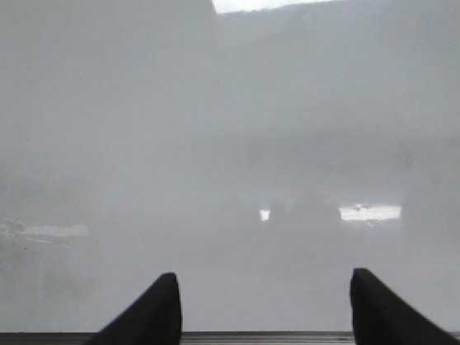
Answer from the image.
Is the whiteboard @ [255, 152] inside 39 cm of the manipulator's finger tips?
=> yes
